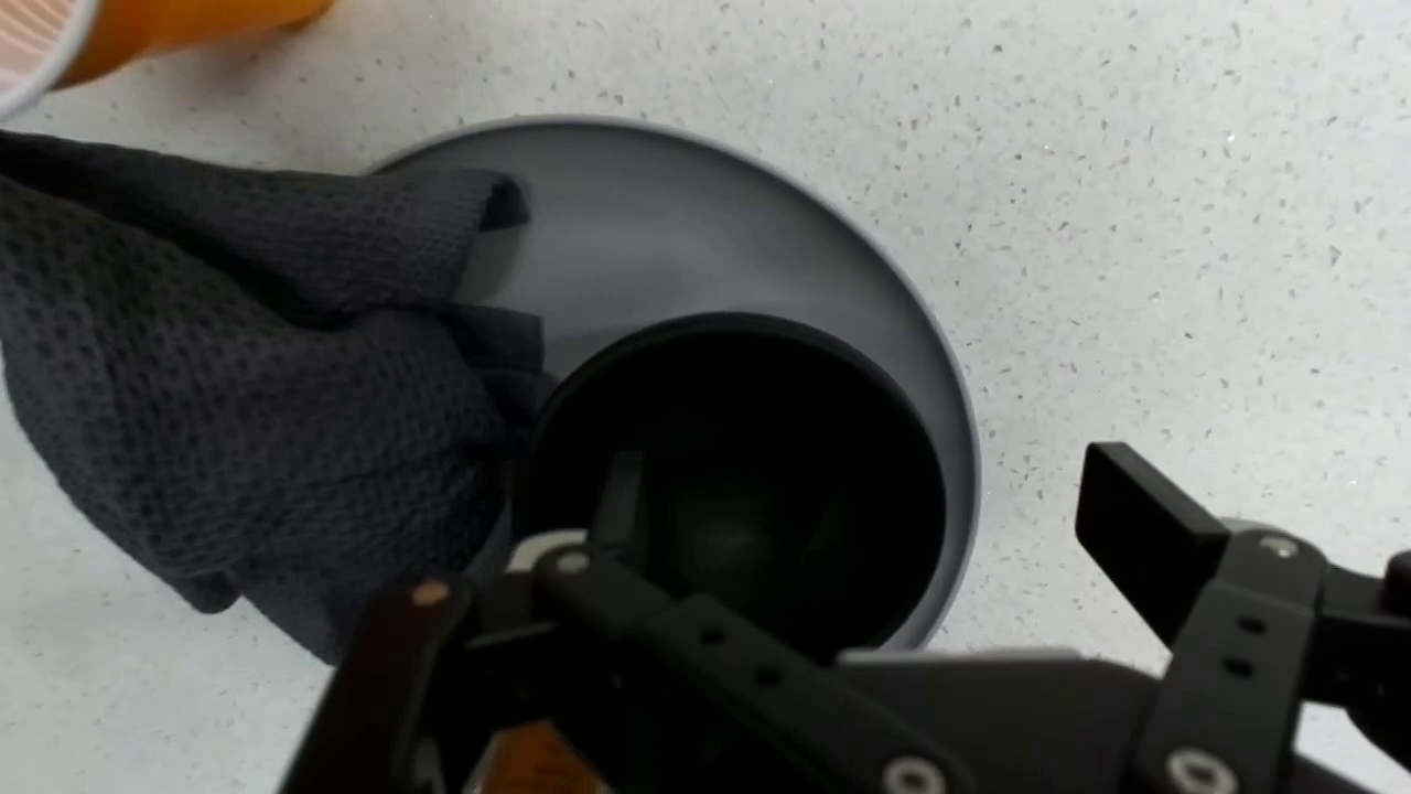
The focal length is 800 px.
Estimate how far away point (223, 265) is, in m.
0.226
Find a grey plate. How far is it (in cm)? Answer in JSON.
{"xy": [685, 236], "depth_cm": 25.8}
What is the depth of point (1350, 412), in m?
0.270
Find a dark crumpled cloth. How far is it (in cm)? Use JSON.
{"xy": [252, 440], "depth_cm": 19.9}
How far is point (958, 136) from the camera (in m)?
0.243
